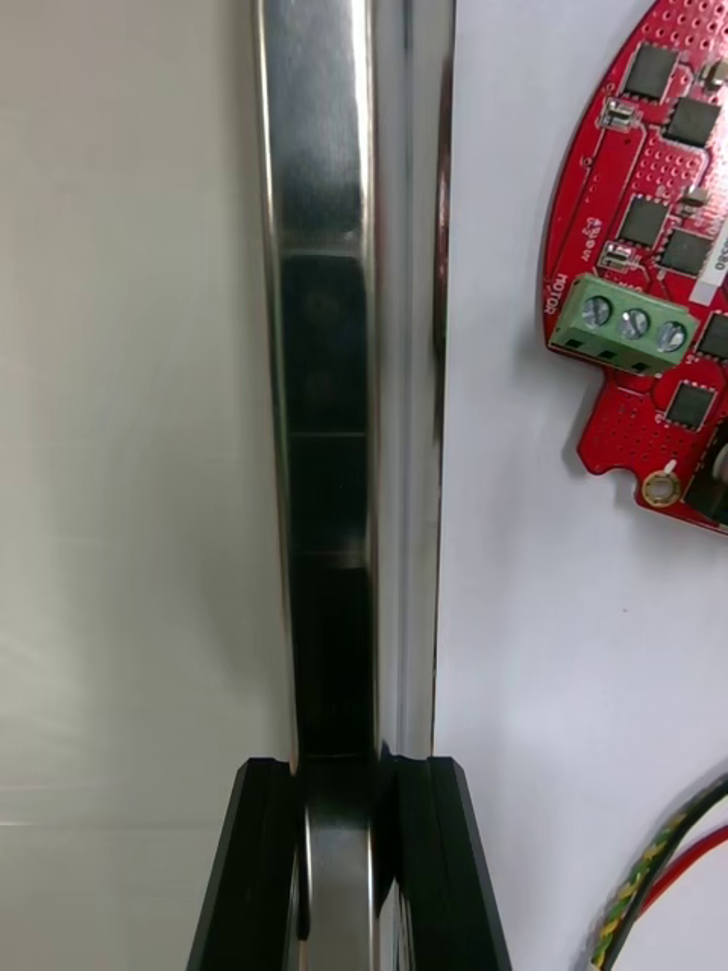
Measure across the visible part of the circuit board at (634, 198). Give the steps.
Real size ≈ 6.6 cm
Opposite edges: (634, 29), (634, 477)
Size in the image = 477 - 29 = 448 px
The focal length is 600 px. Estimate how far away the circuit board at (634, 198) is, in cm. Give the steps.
Depth = focal length × real size / size in the image = 600 × 6.6 / 448 = 8.8 cm
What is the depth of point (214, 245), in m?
0.091
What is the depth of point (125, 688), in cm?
11.5
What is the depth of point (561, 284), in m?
0.093
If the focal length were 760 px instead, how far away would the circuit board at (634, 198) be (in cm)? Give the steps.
Depth = focal length × real size / size in the image = 760 × 6.6 / 448 = 11.2 cm
